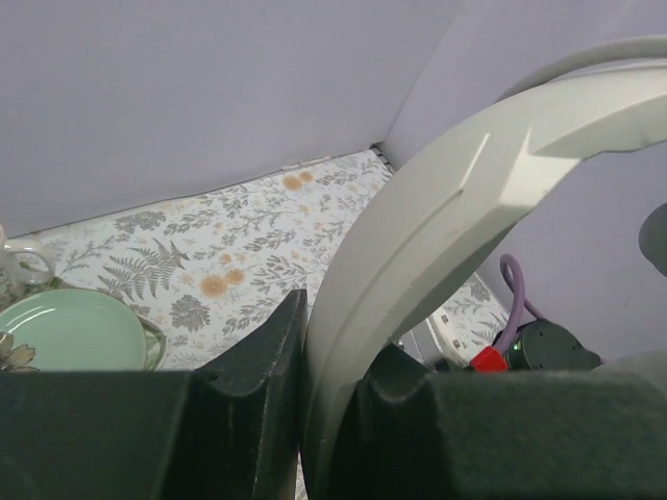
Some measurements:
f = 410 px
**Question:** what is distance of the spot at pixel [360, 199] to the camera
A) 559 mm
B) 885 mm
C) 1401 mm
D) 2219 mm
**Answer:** B) 885 mm

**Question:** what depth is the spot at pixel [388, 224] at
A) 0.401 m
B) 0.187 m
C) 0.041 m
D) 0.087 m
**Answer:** D) 0.087 m

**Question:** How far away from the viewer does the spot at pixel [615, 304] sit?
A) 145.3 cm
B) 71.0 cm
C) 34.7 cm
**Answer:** B) 71.0 cm

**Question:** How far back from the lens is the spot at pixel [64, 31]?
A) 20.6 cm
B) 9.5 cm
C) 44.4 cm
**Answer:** C) 44.4 cm

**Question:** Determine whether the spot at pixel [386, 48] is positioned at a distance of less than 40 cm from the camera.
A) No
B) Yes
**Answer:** A) No

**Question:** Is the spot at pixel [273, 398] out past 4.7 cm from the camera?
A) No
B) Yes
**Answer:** B) Yes

